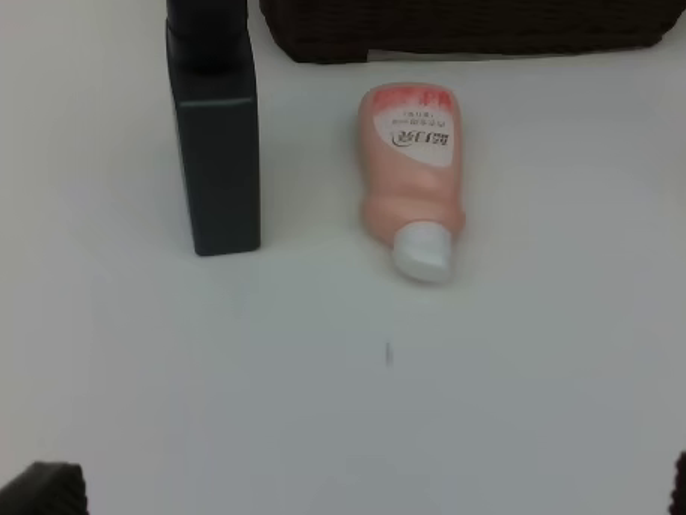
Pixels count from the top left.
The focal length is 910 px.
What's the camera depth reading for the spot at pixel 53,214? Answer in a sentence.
Looking through the camera, the spot at pixel 53,214 is about 18.0 inches away.
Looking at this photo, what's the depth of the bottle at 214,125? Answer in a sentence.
Relative to the camera, the bottle at 214,125 sits at a depth of 14.8 inches.
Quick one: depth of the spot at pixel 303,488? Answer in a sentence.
The camera sees the spot at pixel 303,488 at a depth of 15.0 inches.
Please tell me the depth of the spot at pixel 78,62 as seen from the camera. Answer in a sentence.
The z-distance from the camera to the spot at pixel 78,62 is 20.5 inches.
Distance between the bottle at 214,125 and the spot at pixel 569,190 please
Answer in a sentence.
In the real scene, the bottle at 214,125 and the spot at pixel 569,190 are separated by 8.2 inches, point to point.
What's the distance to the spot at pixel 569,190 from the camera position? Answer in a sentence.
Along the camera's viewing axis, the spot at pixel 569,190 is 19.2 inches out.
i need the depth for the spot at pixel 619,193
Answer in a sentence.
The distance between the lens and the spot at pixel 619,193 is 19.2 inches.
